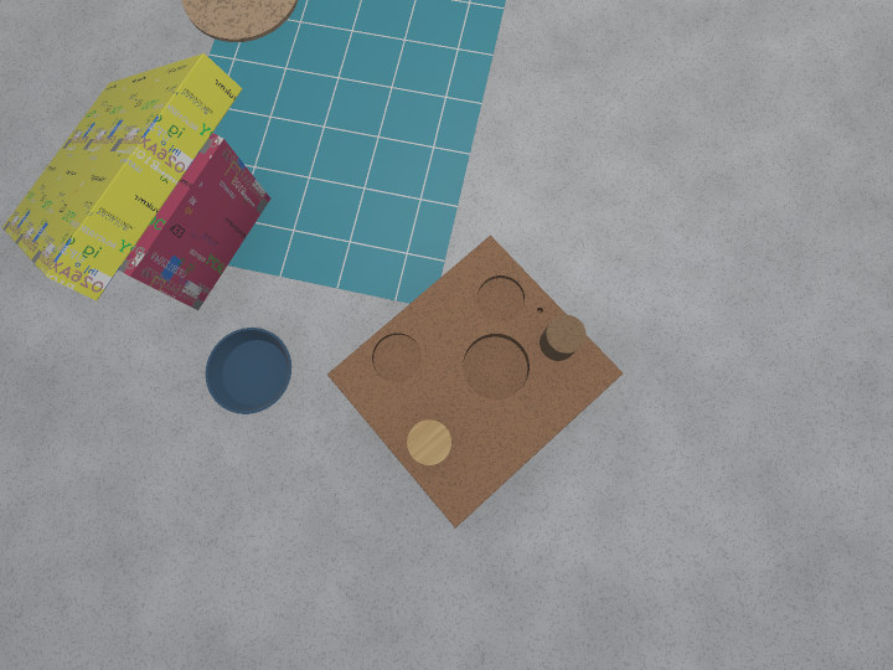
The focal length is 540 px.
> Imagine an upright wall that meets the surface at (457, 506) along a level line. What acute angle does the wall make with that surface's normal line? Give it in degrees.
0°
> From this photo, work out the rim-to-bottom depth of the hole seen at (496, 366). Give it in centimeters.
1.2 cm
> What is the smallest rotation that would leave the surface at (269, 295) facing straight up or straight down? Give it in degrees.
0°
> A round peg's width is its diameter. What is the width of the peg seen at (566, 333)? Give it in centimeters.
2.5 cm
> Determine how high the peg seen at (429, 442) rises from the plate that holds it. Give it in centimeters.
0.8 cm
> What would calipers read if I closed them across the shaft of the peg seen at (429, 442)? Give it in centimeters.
2.9 cm
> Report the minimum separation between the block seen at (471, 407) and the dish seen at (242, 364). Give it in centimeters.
2.9 cm
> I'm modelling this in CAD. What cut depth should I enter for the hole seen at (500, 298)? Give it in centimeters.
0.6 cm
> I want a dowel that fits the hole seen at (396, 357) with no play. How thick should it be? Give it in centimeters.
3.4 cm
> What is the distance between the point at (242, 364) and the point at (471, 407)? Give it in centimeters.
17.5 cm
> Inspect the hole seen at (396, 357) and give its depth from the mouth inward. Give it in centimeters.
0.6 cm
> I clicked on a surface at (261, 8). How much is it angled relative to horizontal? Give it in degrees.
0°
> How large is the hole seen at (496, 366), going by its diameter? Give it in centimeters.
4.6 cm
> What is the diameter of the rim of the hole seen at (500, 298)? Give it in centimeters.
3.4 cm
